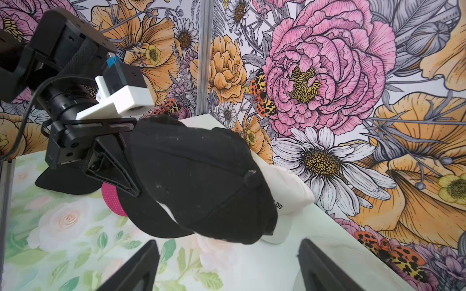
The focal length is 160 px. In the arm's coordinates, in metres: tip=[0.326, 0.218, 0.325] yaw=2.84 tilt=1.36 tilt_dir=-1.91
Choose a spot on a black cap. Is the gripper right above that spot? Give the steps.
Black cap: pixel (198, 173)
Spot straight below the gripper: below the picture
Offset right in the picture ≈ -0.027 m
Offset up in the picture ≈ 0.061 m
Picture right, in the arm's axes = (cos(yaw), sin(yaw)) = (cos(2.84), sin(2.84)) = (-0.955, 0.297)
Picture up, in the arm's axes = (-sin(yaw), cos(yaw)) = (-0.297, -0.955)
Move = offset right × picture right + offset up × picture up = -0.027 × (-0.955, 0.297) + 0.061 × (-0.297, -0.955) = (0.008, -0.066) m
Target = tip + move = (0.326, 0.218) + (0.008, -0.066) = (0.334, 0.152) m
Length of the move = √(0.008² + (-0.066)²) = 0.066 m
Lined up (within 0.02 m)? 0.066 ≥ 0.02, so no
